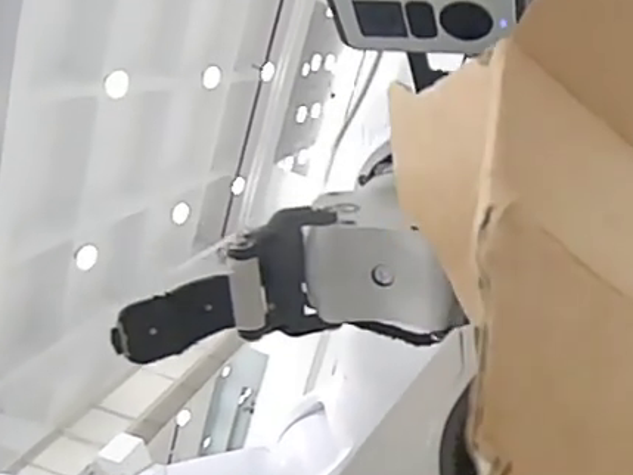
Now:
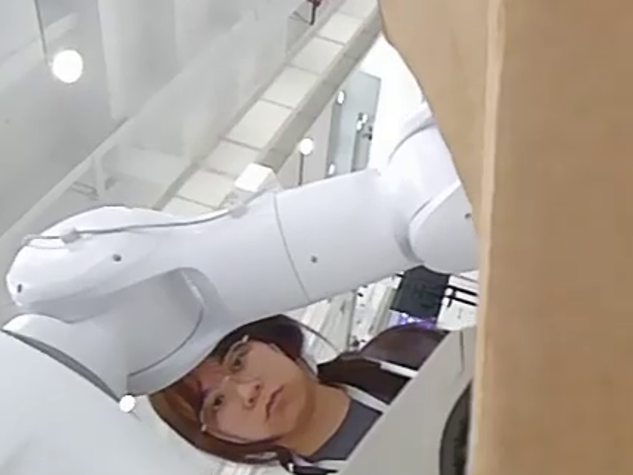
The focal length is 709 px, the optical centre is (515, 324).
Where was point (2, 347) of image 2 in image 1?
out of view
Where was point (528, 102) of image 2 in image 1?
moved
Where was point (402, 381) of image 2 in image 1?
out of view
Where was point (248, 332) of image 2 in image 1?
out of view
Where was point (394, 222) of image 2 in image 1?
out of view
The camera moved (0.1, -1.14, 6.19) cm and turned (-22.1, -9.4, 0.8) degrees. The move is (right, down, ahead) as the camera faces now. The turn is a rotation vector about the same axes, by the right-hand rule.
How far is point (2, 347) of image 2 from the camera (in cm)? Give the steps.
In image 1: out of view, so can't triangulate
Depth ≈ 40.7 cm
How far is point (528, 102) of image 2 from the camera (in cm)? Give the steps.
In image 1: it moved, so can't triangulate
Depth ≈ 7.2 cm
